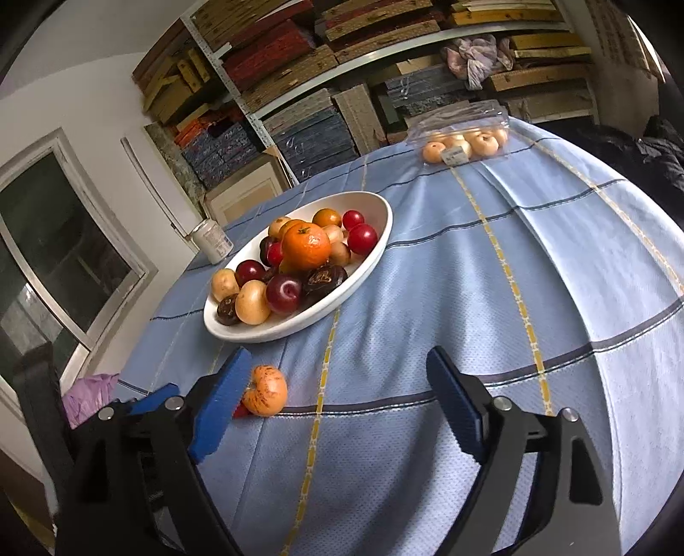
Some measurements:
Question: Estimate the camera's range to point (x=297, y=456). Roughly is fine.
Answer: 152 millimeters

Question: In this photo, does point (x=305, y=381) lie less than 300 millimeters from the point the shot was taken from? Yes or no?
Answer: yes

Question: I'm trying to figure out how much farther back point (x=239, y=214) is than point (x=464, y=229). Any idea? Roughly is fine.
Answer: 1220 millimeters

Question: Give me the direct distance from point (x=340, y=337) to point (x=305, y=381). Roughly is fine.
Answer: 47 millimeters

